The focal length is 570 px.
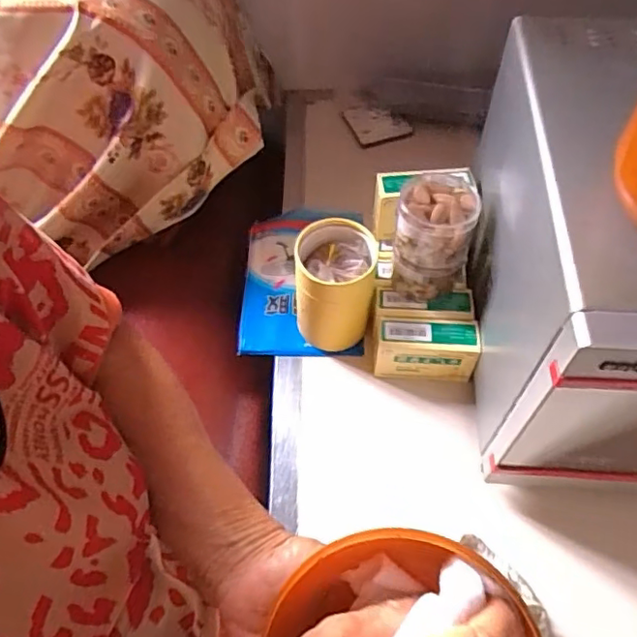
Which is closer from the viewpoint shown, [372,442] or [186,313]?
[372,442]

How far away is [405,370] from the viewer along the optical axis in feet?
2.05

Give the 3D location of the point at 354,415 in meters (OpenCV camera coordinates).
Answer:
(0.040, 0.108, 0.636)

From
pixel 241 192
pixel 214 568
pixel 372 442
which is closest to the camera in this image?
pixel 214 568

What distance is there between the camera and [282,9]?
133.2 cm

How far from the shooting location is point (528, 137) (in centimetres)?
56.6

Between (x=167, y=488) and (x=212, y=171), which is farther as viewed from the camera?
(x=212, y=171)

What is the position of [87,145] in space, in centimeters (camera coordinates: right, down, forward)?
(-25.9, -19.4, 64.8)

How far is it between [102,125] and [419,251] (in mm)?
377

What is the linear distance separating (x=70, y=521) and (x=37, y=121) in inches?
19.65

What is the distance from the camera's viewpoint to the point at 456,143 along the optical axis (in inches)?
35.26

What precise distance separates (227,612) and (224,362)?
418 millimetres

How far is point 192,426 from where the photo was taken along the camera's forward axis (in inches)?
14.12

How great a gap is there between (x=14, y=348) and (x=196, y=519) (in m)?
0.14

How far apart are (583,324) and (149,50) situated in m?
0.51

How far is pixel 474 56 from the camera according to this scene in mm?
1266

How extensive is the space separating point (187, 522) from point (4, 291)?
0.515ft

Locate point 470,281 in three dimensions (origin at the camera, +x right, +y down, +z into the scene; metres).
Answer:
(0.164, -0.040, 0.621)

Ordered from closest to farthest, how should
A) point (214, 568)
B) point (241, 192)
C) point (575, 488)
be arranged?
point (214, 568) < point (575, 488) < point (241, 192)

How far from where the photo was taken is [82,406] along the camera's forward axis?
0.33 metres

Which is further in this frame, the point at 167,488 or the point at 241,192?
the point at 241,192

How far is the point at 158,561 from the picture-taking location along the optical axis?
14.42 inches

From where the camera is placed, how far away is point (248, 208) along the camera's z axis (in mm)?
953
